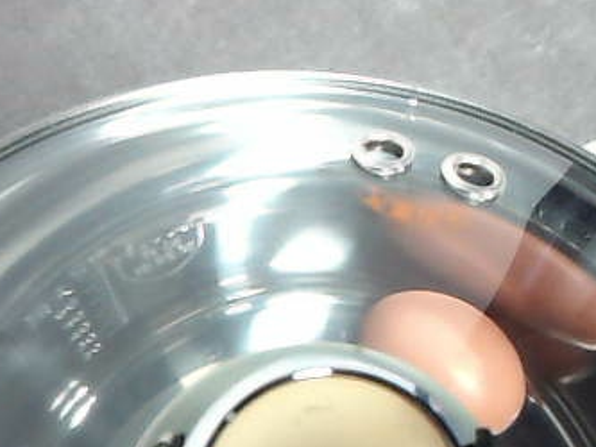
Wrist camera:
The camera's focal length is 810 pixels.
By my estimate, the brown-orange egg @ (460, 351) is 22.3 cm from the camera.
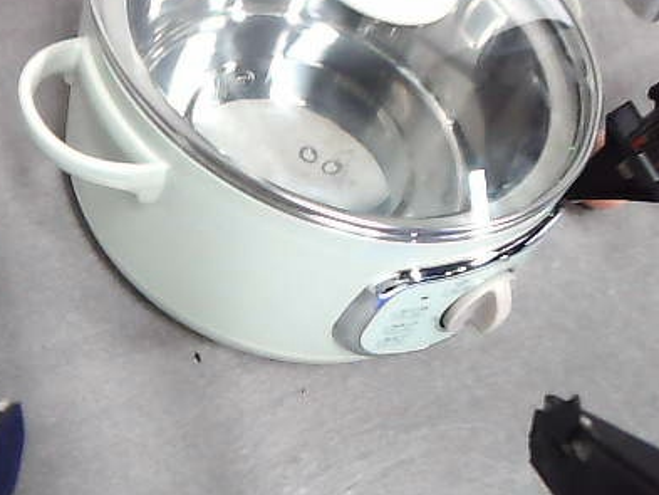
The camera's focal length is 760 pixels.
By my estimate, the surface at (284, 148) is 46.2 cm from the camera.
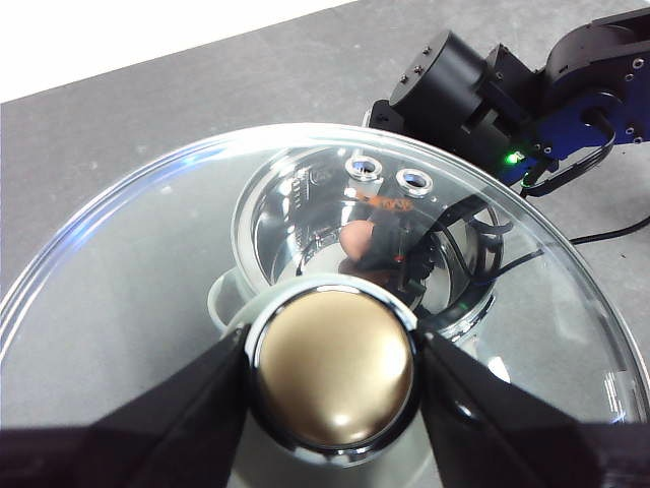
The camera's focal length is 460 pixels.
By my estimate, the lid @ (122, 296) is 47.9 cm from the camera.
